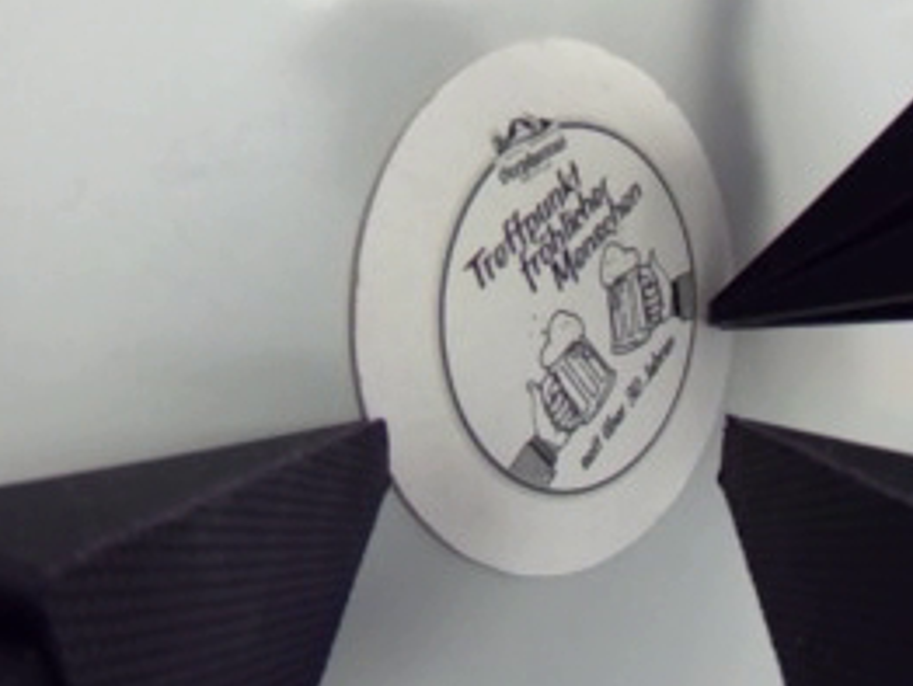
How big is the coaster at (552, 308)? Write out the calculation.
Physical size ~ 10.0 cm
Edges: (540, 43), (540, 576)
Size in pixels = 576 - 43 = 533 px
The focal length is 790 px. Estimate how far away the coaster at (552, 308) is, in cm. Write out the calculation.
Depth = focal length * physical size / size in pixels = 790 * 10.0 / 533 = 14.8 cm
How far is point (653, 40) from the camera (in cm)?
16.9
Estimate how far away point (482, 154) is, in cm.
13.4
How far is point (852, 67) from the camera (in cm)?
24.6
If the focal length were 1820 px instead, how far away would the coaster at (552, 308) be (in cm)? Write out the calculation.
Depth = focal length * physical size / size in pixels = 1820 * 10.0 / 533 = 34.1 cm
